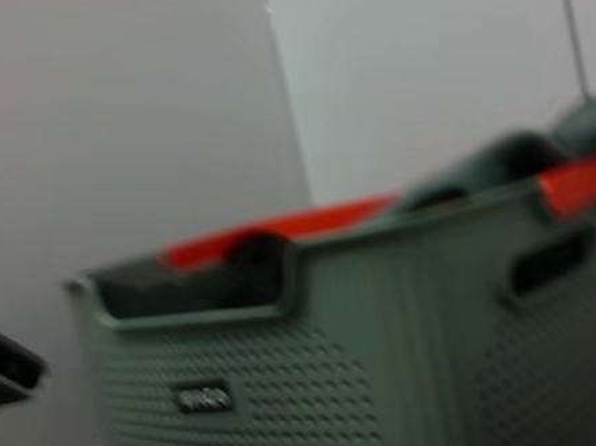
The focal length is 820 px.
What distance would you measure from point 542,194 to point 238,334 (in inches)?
7.20

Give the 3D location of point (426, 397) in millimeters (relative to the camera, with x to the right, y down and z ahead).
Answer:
(63, 86, 405)

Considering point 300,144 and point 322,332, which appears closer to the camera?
point 322,332

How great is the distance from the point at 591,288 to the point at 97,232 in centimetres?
45.2

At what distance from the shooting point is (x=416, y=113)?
713 millimetres

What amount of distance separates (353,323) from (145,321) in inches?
6.57

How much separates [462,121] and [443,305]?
0.298m

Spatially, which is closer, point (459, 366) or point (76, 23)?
point (459, 366)

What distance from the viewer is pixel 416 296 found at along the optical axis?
1.298 feet

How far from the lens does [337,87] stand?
2.623ft

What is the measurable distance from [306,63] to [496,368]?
1.581 feet

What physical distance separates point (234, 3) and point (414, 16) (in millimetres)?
245

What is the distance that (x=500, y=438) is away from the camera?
0.427 metres

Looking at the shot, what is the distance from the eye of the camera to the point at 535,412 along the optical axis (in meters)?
0.451

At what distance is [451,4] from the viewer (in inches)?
25.72

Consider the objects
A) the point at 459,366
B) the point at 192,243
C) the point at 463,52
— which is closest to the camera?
the point at 459,366

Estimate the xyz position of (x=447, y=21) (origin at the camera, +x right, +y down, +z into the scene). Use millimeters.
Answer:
(117, -159, 659)

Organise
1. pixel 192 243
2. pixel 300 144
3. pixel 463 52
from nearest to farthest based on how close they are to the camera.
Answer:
pixel 463 52, pixel 192 243, pixel 300 144

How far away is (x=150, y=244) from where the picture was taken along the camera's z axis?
0.792m

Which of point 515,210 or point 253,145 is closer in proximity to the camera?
point 515,210

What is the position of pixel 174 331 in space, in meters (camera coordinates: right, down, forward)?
(-0.077, 0.068, 0.509)

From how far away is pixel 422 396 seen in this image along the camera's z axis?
15.94 inches

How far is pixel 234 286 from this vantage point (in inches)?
21.26
